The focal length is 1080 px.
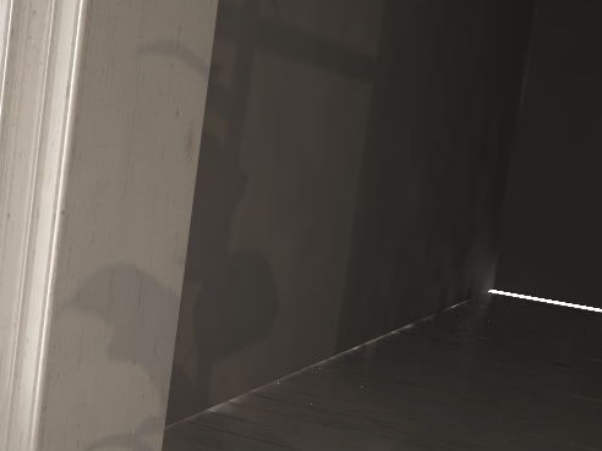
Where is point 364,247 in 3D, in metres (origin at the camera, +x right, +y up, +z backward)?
(0.25, -0.09, -4.47)

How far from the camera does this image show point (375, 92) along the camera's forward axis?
428cm

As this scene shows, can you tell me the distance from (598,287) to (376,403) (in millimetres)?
3886

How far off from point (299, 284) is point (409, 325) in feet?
5.52

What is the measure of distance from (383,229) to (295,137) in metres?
1.23

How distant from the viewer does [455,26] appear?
5.30 meters

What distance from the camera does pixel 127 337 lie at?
1764 millimetres

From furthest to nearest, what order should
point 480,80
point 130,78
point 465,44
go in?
point 480,80
point 465,44
point 130,78

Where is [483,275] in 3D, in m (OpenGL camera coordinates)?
(1.15, -0.32, -6.99)

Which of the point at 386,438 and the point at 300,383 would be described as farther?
the point at 300,383

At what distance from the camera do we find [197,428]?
3017 mm

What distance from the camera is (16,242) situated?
1545 millimetres

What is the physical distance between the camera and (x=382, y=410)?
11.7 ft

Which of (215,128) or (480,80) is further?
(480,80)

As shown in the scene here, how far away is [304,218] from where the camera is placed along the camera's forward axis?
3752mm

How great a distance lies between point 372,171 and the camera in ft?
14.5

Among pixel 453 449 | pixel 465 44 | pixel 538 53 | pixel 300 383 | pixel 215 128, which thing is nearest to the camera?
pixel 215 128

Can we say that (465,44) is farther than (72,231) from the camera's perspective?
Yes

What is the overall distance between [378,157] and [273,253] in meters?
1.07

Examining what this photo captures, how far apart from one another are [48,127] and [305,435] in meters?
1.80

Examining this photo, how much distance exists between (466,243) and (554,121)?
1348mm

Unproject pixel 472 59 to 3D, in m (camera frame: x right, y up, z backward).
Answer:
(0.88, 0.86, -5.74)

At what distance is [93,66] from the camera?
5.06 ft
